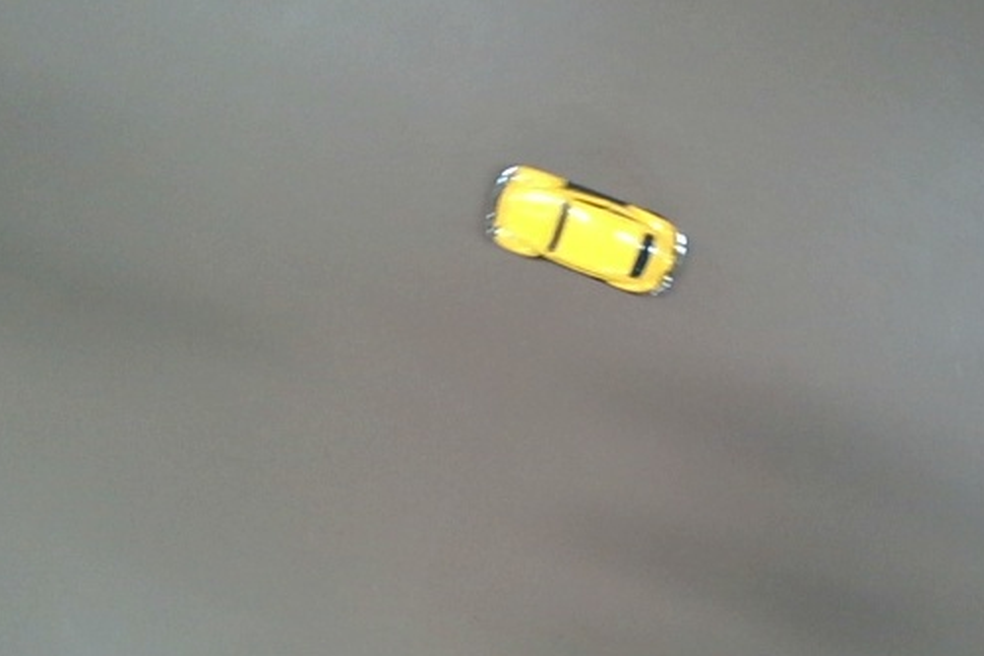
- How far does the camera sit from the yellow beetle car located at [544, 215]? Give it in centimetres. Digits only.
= 41.8
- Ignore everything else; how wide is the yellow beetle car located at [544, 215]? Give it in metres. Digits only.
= 0.044
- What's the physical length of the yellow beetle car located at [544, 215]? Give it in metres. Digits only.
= 0.113
